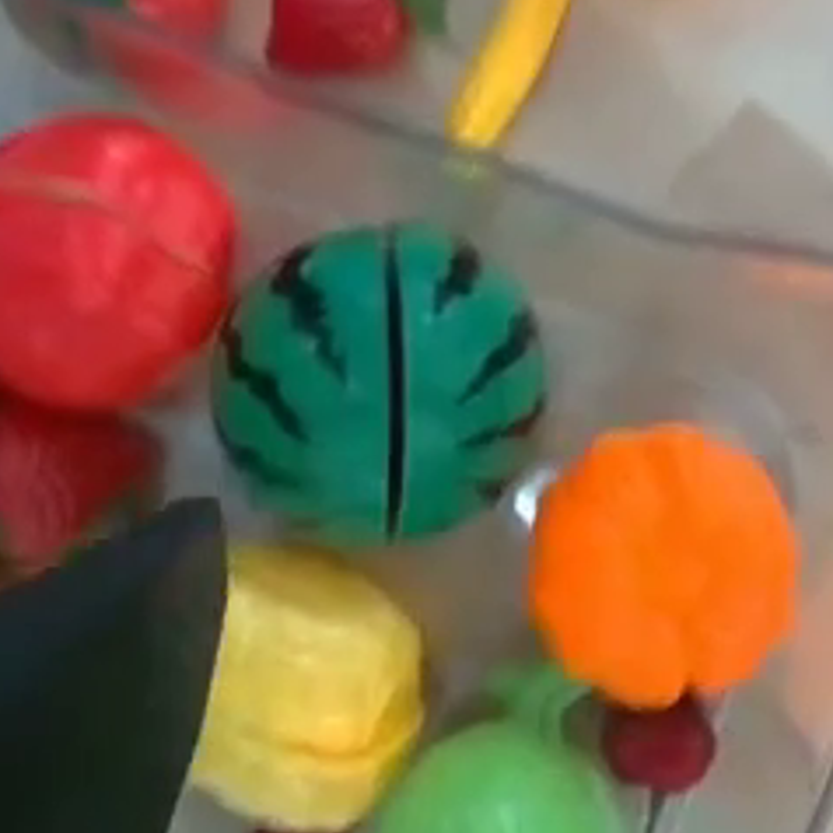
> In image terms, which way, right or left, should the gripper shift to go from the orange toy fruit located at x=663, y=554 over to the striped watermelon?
Left
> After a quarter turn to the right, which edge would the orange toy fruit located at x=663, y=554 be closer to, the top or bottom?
Bottom
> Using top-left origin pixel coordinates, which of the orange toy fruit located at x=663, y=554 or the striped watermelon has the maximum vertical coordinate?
The orange toy fruit
